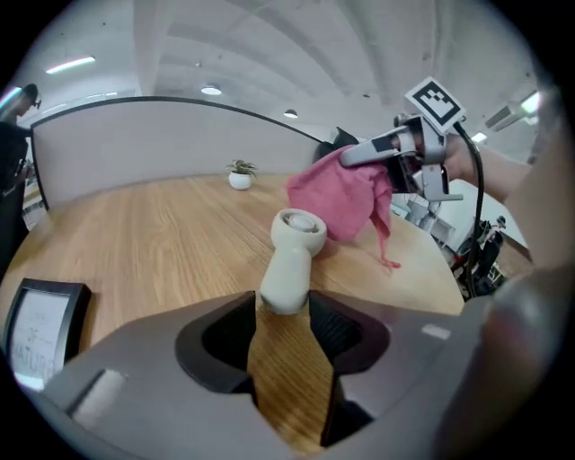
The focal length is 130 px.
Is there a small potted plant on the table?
Yes, there is.

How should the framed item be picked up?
Gently, by its dark frame.

What's the z-distance of pixel (278, 127) from the camera? (Unit: m) Roughly is fine.
0.56m

What's the distance from my viewpoint to pixel (260, 231)? (Unit: m) Roughly is fine.
0.21m

Tell me the distance from the camera to the cloth at (341, 199). (Unit: m) Roughly is fine.
0.19m

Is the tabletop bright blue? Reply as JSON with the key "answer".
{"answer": "no"}

Length of the straight line joining pixel (305, 159) and the cloth at (341, 199)? (Unit: m) Roughly is fine.
0.75m

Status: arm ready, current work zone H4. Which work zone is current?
The current work zone is H4.

